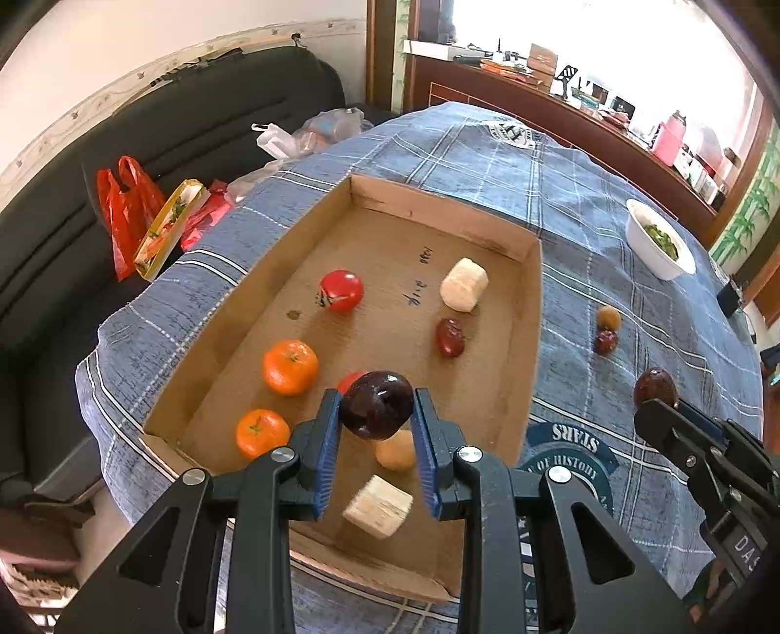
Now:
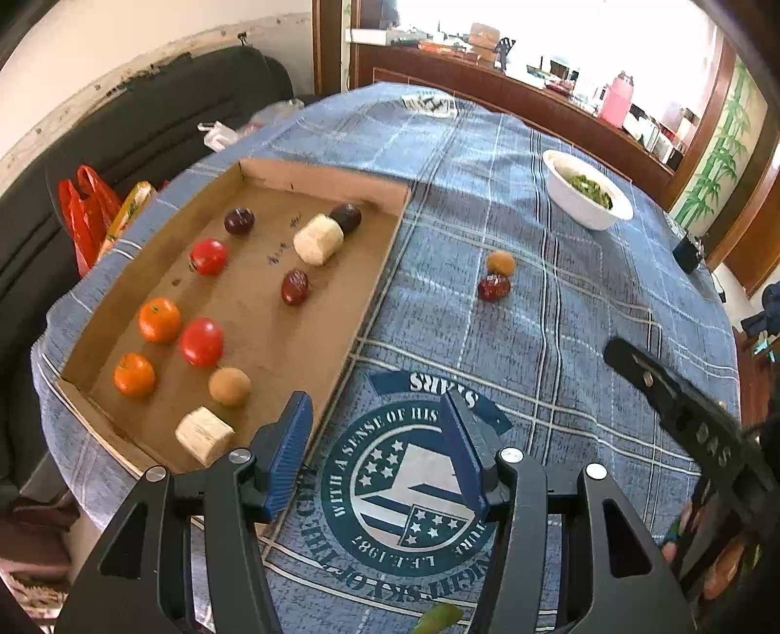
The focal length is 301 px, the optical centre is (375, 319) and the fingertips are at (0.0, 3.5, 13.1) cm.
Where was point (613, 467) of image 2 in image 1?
[679, 496]
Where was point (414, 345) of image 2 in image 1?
[553, 398]
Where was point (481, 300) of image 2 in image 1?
[596, 353]
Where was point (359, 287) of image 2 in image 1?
[503, 338]
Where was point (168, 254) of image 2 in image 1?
[277, 279]
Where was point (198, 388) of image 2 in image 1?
[361, 454]
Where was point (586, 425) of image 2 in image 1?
[664, 462]
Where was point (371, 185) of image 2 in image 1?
[497, 226]
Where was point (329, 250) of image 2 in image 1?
[478, 298]
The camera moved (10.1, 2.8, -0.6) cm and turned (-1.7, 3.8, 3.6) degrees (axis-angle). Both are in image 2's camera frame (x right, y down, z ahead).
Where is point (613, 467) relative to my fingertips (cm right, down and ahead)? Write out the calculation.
Match in image 1: (679, 496)
Lens distortion: too large to triangulate
Depth by eye ~ 16.0 cm
Right of the camera ~ 18.9 cm
Down from the camera ~ 11.8 cm
From the fingertips = (right, down, depth) - fingertips = (18.9, 11.8, 16.0) - (0.0, 3.5, 13.1) = (18.9, 8.3, 2.9) cm
Would closing now pinch that exact spot? no
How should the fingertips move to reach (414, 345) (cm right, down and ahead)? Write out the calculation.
Match in image 1: (553, 398)
Lens distortion: too large to triangulate
Depth by eye ~ 21.8 cm
Right of the camera = (x - centre x) * depth / focal length = (414 - 375) * 21.8 / 301 = 2.8 cm
Down from the camera = (y - centre y) * depth / focal length = (345 - 319) * 21.8 / 301 = 1.9 cm
From the fingertips = (right, down, depth) - fingertips = (2.8, 1.9, 21.8) - (0.0, 3.5, 13.1) = (2.8, -1.6, 8.7) cm
Would closing now pinch that exact spot? no
